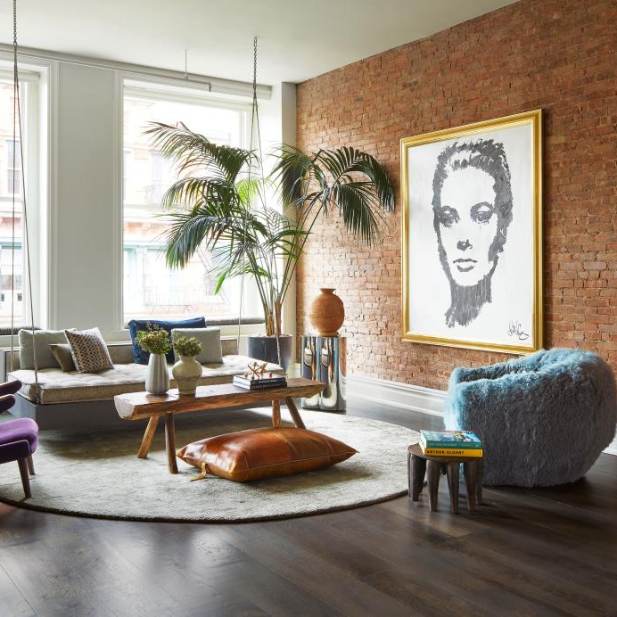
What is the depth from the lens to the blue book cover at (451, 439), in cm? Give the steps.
Edges: (420, 439), (480, 440)
Real span across the line of sight ≈ 31.1 cm
Span in pixels = √((480 − 420)² + (440 − 439)²) = 60 px
Focal length ≈ 730 px
Depth = focal length × real span ÷ span in pixels = 730 × 31.1 ÷ 60 = 378.4 cm
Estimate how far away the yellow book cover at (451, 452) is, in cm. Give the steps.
Edges: (423, 453), (482, 453)
Real span across the line of sight ≈ 30.5 cm
Span in pixels = 482 − 423 = 59 px
Depth = focal length × real span ÷ span in pixels = 730 × 30.5 ÷ 59 = 377.4 cm
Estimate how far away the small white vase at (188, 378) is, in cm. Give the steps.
Edges: (186, 356), (186, 395)
Real span across the line of sight ≈ 25.5 cm
Span in pixels = 395 − 356 = 39 px
Depth = focal length × real span ÷ span in pixels = 730 × 25.5 ÷ 39 = 477.3 cm
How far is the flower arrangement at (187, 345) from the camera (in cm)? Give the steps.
Edges: (172, 347), (202, 347)
Real span across the line of sight ≈ 19.3 cm
Span in pixels = 202 − 172 = 30 px
Depth = focal length × real span ÷ span in pixels = 730 × 19.3 ÷ 30 = 469.6 cm
